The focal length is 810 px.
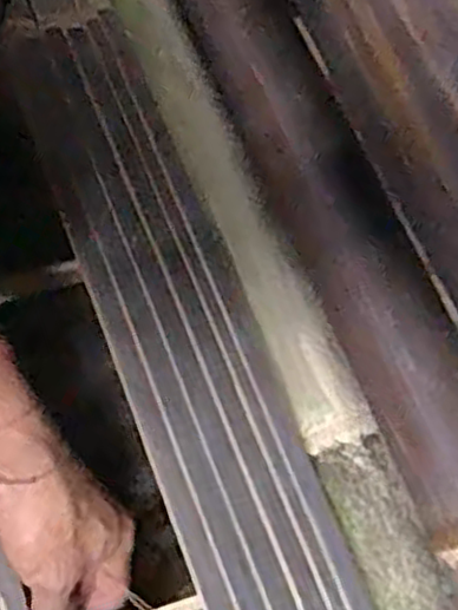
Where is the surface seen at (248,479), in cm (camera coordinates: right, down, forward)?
(1.0, 9.8, 46.1)

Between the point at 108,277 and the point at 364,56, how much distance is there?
0.899 ft

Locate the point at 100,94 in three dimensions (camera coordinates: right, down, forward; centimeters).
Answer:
(-9.0, -14.8, 55.7)

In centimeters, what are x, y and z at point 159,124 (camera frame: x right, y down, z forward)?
(-4.8, -12.4, 54.8)

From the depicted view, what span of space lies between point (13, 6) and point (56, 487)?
36.3cm

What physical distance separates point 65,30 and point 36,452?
1.076 feet

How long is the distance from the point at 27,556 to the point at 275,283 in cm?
21.5

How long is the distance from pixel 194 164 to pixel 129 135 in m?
0.05

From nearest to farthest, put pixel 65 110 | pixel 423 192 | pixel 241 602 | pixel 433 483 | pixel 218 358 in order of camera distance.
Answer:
pixel 423 192, pixel 433 483, pixel 241 602, pixel 218 358, pixel 65 110

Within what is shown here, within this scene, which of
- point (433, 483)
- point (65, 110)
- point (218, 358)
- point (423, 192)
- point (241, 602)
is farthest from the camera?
point (65, 110)

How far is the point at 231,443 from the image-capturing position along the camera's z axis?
1.532ft

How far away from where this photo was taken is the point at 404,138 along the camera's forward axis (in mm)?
261

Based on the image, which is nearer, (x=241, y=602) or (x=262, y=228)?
(x=241, y=602)

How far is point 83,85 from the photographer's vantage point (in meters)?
0.56

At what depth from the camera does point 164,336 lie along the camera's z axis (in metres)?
0.49

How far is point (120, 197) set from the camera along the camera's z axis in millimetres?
527

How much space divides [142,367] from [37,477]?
0.11m

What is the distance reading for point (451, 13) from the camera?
0.25 metres

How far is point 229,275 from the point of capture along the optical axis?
0.50 metres

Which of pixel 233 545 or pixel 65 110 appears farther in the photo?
pixel 65 110

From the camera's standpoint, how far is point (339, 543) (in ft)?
1.50

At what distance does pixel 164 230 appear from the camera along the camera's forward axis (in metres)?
0.52
